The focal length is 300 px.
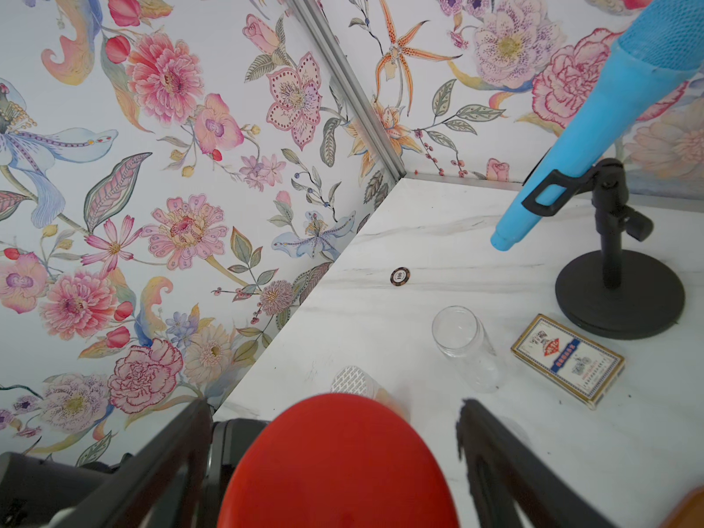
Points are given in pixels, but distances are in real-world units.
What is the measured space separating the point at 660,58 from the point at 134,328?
778 millimetres

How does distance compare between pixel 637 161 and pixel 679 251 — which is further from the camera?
pixel 637 161

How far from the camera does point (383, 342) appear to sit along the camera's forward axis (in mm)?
528

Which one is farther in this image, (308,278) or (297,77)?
(308,278)

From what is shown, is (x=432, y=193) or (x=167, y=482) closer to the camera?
(x=167, y=482)

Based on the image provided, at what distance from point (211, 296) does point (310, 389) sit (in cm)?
29.9

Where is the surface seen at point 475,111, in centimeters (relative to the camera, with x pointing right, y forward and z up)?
(21.7, 52.8, 25.2)

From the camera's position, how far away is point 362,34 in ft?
1.839

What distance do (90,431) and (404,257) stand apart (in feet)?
2.375

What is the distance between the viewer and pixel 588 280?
1.287 ft

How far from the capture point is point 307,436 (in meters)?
0.088

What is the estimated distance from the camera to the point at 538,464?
0.071m

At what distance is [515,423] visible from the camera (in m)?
0.364

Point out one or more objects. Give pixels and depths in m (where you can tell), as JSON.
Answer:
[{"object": "blue toy microphone", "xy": [607, 114], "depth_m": 0.225}, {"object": "poker chip", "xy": [400, 275], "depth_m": 0.595}, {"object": "black stand", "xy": [619, 292], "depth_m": 0.367}, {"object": "empty clear container", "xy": [466, 346]}, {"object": "boxed card deck", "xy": [568, 359], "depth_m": 0.357}]

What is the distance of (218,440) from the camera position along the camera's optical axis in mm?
162

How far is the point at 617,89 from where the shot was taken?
0.696ft

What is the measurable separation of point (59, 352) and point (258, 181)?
478 millimetres

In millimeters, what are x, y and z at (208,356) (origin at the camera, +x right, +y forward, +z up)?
(-341, 684, -202)
